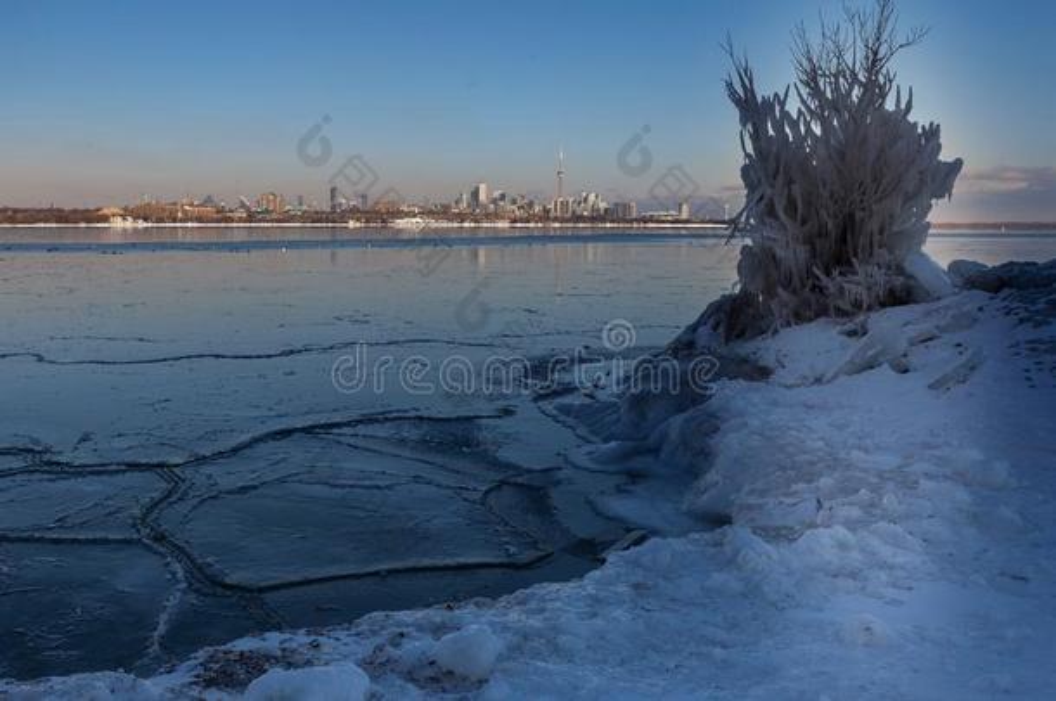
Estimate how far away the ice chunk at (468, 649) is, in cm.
361.7
